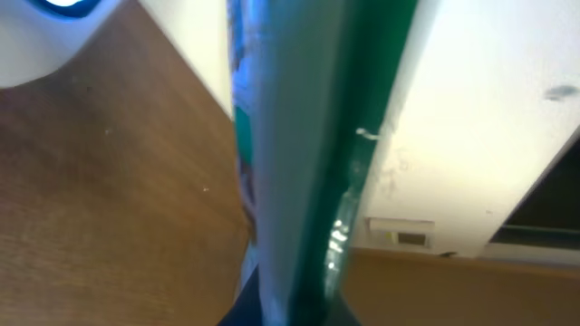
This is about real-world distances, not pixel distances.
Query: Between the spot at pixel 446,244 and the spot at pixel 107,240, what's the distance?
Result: 24.6 inches
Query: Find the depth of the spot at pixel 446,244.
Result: 24.2 inches
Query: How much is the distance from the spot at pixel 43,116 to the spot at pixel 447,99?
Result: 12.5 inches
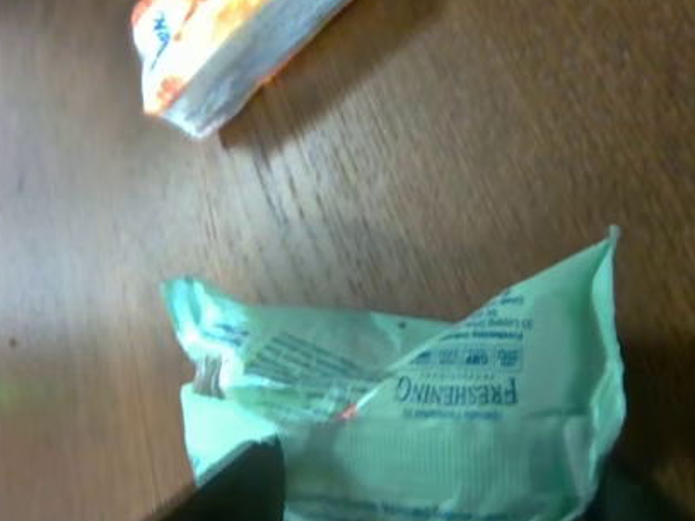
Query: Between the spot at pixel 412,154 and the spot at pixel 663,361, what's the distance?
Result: 3.2 inches
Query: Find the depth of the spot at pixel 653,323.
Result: 4.2 inches
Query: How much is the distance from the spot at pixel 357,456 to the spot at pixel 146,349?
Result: 5.5 inches
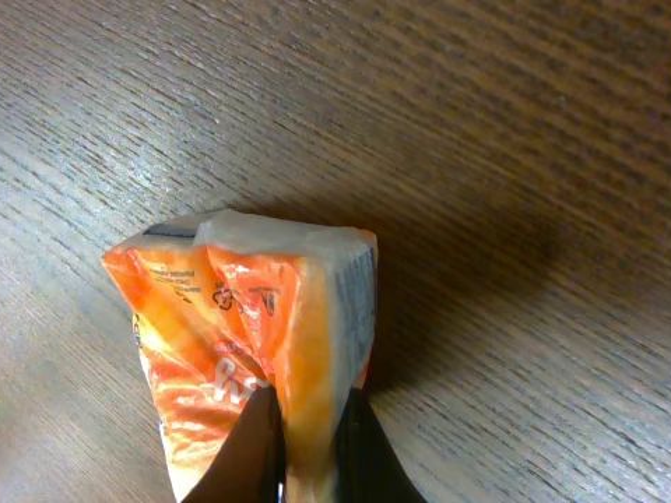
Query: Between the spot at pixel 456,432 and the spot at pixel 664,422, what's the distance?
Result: 1.4 inches
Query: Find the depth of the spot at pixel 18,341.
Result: 6.2 inches
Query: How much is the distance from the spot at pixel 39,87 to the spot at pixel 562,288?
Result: 5.1 inches
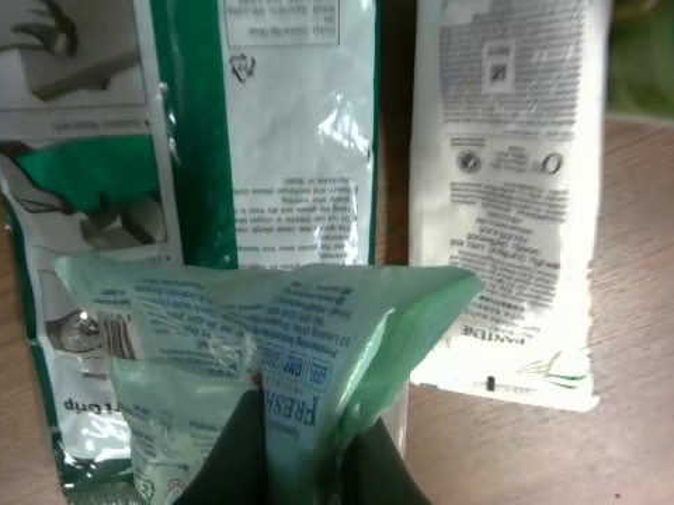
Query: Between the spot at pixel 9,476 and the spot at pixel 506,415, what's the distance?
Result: 9.5 inches
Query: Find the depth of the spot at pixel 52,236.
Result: 5.8 inches
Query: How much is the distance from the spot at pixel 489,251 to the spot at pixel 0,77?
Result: 6.4 inches
